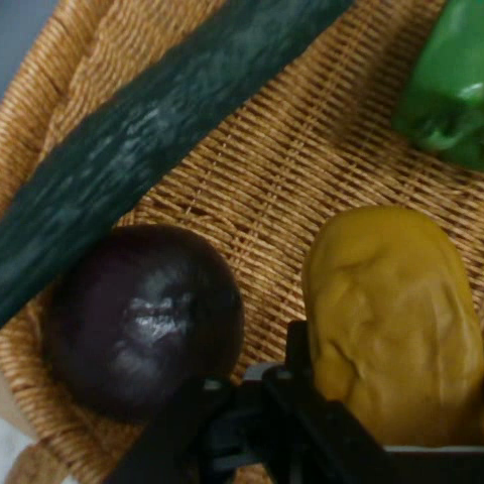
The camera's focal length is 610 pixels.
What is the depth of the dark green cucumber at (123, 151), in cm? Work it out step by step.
True span ≈ 3.4 cm
Edges: (91, 116), (154, 184)
Apparent span = √((154 − 91)² + (184 − 116)²) = 93 px
Depth = focal length × true span / apparent span = 610 × 3.4 / 93 = 22.3 cm
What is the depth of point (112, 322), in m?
0.233
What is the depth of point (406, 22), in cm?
31.2
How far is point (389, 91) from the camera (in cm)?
30.7
